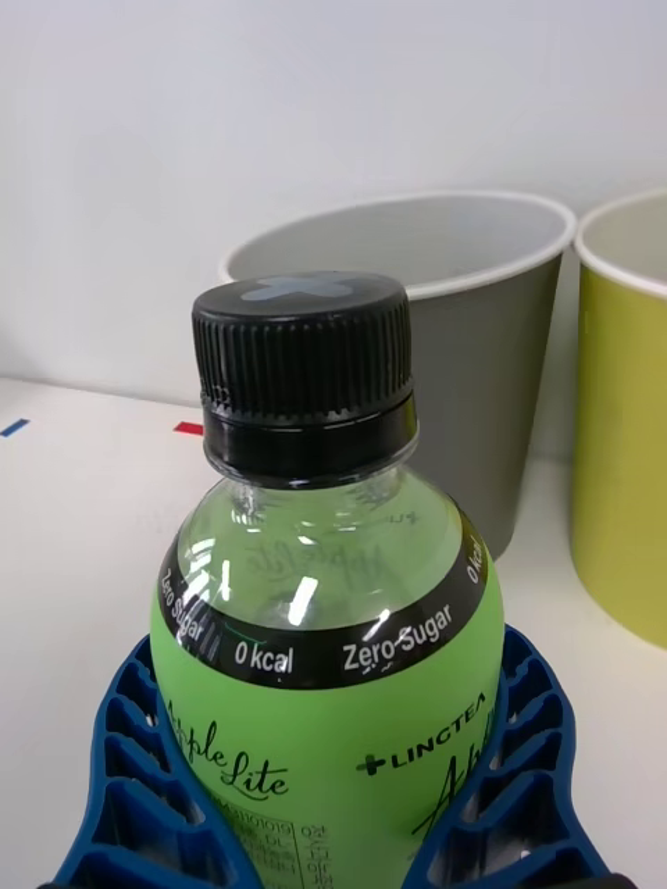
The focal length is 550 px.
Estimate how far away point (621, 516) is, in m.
0.30
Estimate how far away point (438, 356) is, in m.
0.27
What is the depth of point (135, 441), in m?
0.63
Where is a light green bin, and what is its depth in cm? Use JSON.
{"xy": [626, 460], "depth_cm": 28.3}
